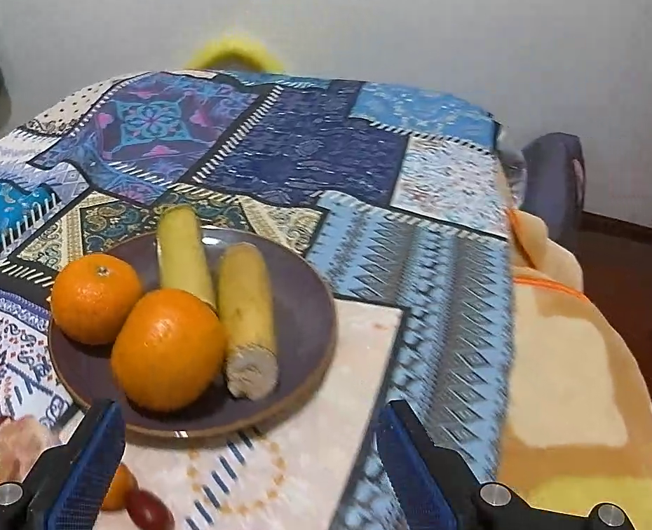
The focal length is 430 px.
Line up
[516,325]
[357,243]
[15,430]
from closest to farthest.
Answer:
[15,430] < [516,325] < [357,243]

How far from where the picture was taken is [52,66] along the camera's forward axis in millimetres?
1168

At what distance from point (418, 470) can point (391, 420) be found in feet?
0.06

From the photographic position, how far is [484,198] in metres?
0.44

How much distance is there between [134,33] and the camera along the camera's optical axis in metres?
1.14

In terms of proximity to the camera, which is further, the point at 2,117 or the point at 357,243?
the point at 2,117

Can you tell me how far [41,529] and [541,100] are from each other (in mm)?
1570

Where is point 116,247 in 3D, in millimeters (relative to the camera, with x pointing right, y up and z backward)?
(-164, 16, -314)

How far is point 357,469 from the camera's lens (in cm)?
22.1

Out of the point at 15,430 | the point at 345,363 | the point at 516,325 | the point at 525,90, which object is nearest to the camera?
the point at 15,430

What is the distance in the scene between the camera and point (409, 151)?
1.622 ft

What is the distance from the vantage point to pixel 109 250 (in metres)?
0.31

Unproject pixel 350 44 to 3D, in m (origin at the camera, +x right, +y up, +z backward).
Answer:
(0.097, 0.664, -1.197)

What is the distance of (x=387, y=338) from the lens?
28.9cm

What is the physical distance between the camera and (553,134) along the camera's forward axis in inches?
48.16

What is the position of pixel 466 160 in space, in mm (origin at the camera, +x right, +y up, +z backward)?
(167, 122, -481)

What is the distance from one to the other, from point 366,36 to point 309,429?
123.2 cm

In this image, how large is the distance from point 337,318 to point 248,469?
0.374 ft

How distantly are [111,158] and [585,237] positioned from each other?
5.627ft

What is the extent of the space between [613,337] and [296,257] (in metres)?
0.29

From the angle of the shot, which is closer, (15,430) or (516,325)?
(15,430)

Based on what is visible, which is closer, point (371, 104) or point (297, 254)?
point (297, 254)

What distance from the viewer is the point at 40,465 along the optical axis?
0.07 meters
